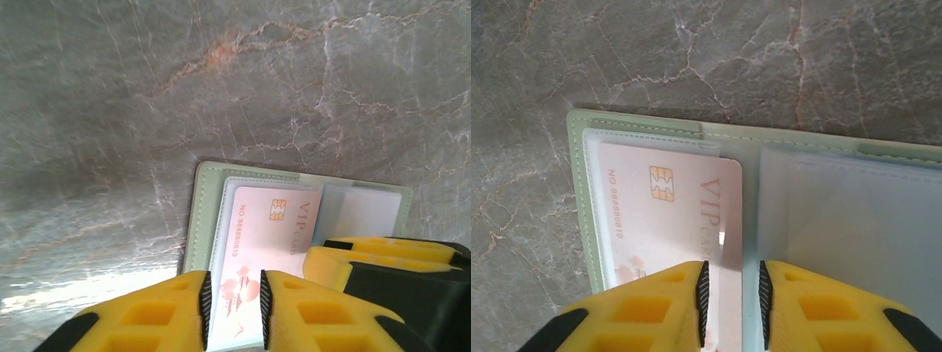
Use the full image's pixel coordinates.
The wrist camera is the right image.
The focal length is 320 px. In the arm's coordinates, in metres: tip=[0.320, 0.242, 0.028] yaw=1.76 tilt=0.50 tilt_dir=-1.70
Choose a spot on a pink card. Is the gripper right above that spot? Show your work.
Pink card: pixel (657, 206)
Spot straight below the gripper: (743, 263)
Offset right in the picture: about -0.031 m
Offset up in the picture: about 0.013 m
Picture right, in the arm's axes = (cos(yaw), sin(yaw)) = (cos(1.76), sin(1.76)) = (-0.188, 0.982)
Picture up, in the arm's axes = (-sin(yaw), cos(yaw)) = (-0.982, -0.188)
Move = offset right * picture right + offset up * picture up = -0.031 * (-0.188, 0.982) + 0.013 * (-0.982, -0.188) = (-0.007, -0.033) m
Target = tip + move = (0.320, 0.242) + (-0.007, -0.033) = (0.313, 0.209) m
Distance to move = sqrt((-0.007)^2 + (-0.033)^2) = 0.034 m
Lined up (within 0.02 m)? 0.034 >= 0.02, so no
